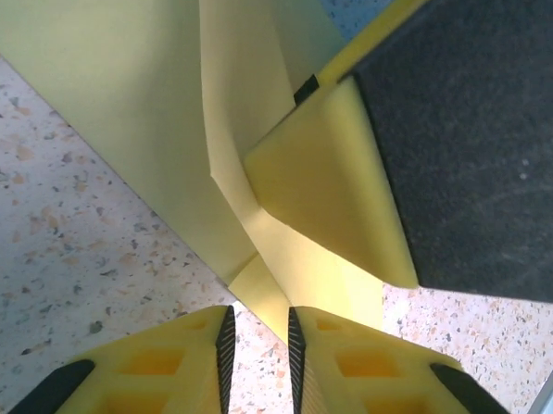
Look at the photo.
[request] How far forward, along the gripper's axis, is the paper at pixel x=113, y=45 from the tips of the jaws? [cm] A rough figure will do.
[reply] It's 4 centimetres.
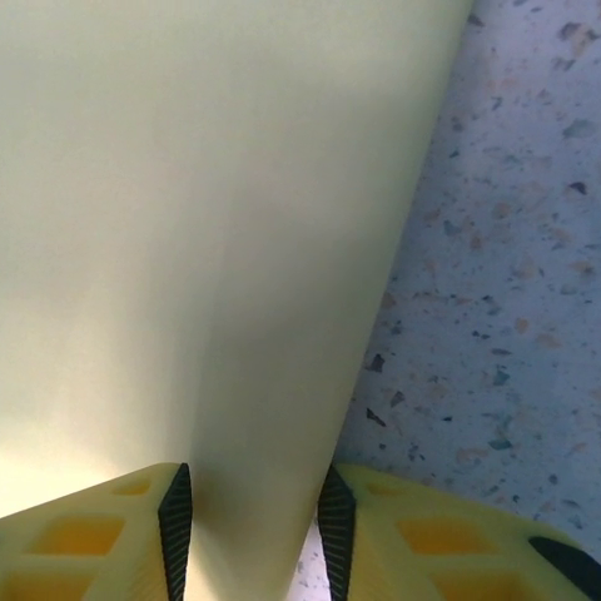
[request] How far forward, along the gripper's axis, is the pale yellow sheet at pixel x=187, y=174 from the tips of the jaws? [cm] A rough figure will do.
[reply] It's 2 centimetres.
